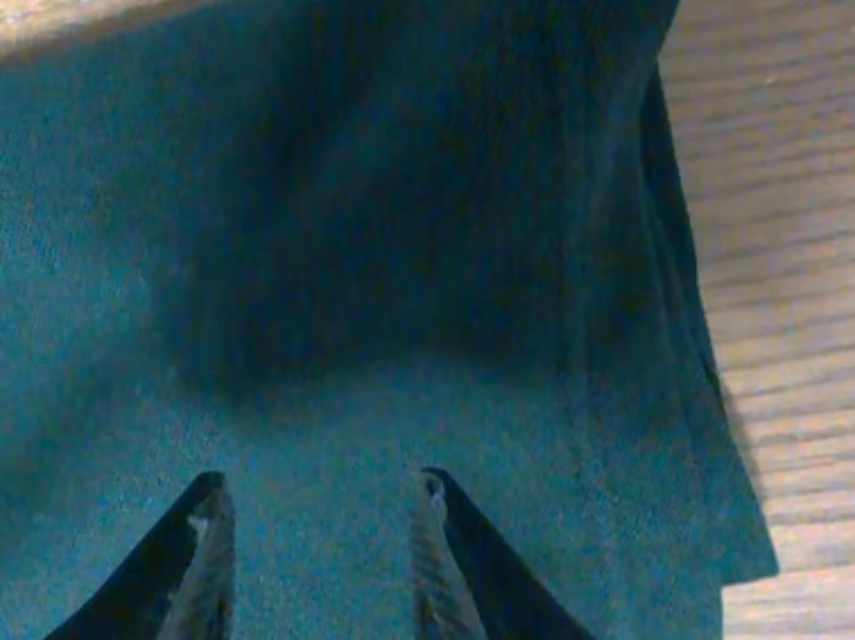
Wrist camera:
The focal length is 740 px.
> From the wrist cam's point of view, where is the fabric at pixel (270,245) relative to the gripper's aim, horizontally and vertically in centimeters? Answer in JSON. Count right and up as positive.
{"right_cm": -1.0, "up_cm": 1.8}
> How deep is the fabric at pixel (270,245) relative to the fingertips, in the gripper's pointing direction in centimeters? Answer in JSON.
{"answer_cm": 5.2}
